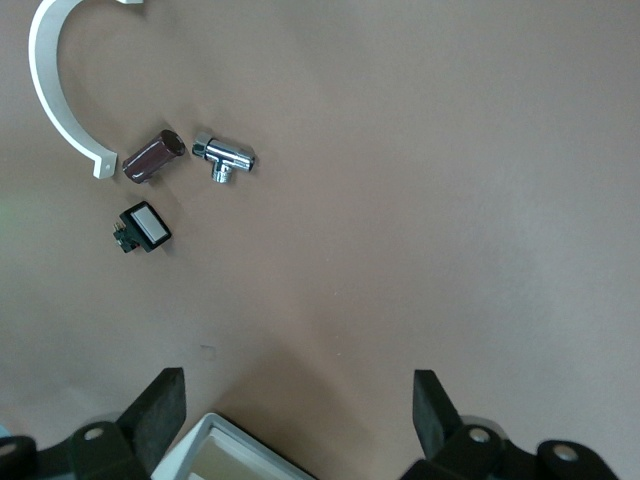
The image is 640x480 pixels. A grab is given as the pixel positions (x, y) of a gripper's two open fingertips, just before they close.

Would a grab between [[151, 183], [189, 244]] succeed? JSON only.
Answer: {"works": false, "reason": "misses"}

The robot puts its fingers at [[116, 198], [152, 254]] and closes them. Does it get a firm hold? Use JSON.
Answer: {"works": true}

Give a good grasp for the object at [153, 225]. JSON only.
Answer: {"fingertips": [[123, 196], [159, 255]]}

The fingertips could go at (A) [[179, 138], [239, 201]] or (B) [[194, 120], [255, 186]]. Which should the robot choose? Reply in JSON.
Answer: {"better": "B", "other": "slips"}

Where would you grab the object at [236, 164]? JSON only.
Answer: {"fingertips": [[216, 187], [233, 133]]}

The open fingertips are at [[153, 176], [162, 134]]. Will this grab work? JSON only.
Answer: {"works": false, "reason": "too_narrow"}

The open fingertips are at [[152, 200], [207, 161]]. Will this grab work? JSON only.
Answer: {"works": false, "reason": "misses"}

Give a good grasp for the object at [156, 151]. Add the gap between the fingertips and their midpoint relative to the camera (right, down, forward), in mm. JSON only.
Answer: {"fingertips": [[142, 136], [172, 176]], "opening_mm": 48, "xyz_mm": [-170, -91, 398]}

